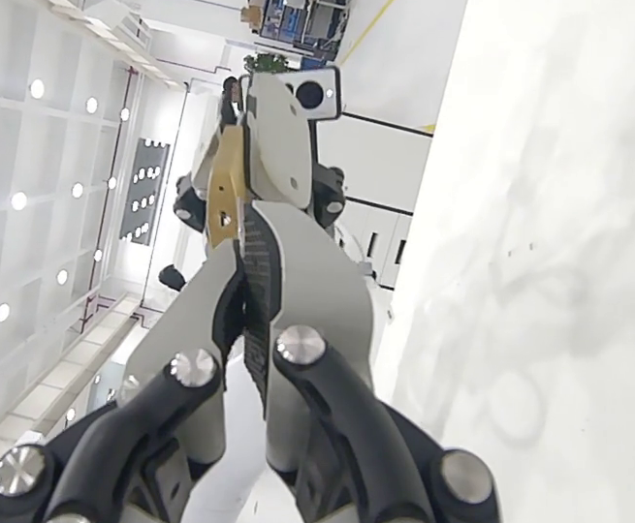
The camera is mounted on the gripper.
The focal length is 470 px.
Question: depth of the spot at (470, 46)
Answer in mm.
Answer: ~476 mm

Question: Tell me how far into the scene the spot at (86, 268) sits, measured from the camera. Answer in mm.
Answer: ~5979 mm

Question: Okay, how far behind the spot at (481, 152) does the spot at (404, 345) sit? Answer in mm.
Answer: ~83 mm

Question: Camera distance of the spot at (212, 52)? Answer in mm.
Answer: ~5898 mm

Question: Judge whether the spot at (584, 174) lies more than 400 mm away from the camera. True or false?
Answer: false

